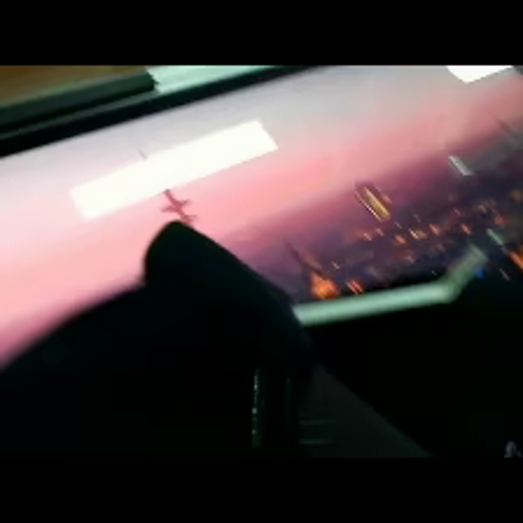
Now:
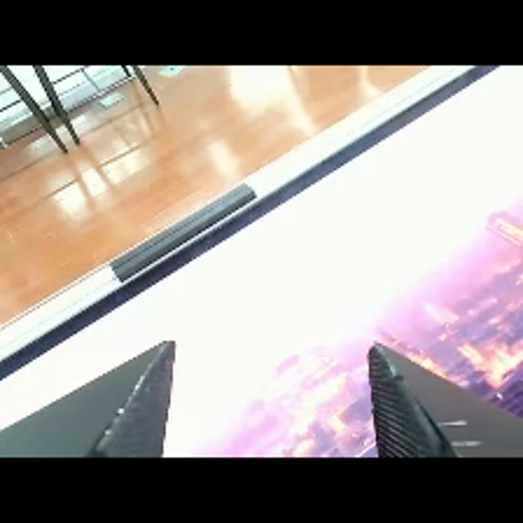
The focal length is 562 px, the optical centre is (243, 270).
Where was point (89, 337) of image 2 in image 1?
out of view
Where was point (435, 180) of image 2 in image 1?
[317, 135]
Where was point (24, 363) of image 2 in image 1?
out of view
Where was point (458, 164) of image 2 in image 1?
[341, 125]
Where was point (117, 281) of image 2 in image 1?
out of view
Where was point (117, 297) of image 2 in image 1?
out of view
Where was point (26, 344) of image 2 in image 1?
out of view
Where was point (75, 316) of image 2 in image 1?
out of view
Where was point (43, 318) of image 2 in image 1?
out of view
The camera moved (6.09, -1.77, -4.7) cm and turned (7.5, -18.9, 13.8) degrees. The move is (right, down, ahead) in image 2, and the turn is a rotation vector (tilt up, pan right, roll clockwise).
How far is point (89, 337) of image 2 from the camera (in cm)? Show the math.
In image 1: out of view, so can't triangulate
Estimated depth ≈ 90.1 cm
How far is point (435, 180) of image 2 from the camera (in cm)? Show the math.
In image 1: (317, 135)
Lens distortion: small
With the camera's turn undone = (317, 135) rotated by (-7.5, 18.9, -13.8) degrees = (486, 164)
Shift in x = 486 − 435 = 51 px
Pixels from centre = 486 − 243 = 243 px
Depth = (focal length × move right − pixels from centre × move ahead) ÷ shift = (562 × 6.09 − 243 × (-4.7)) ÷ 51 = (3422.58 − (-1142.1)) ÷ 51 = 4564.68 ÷ 51 = 89.5 cm
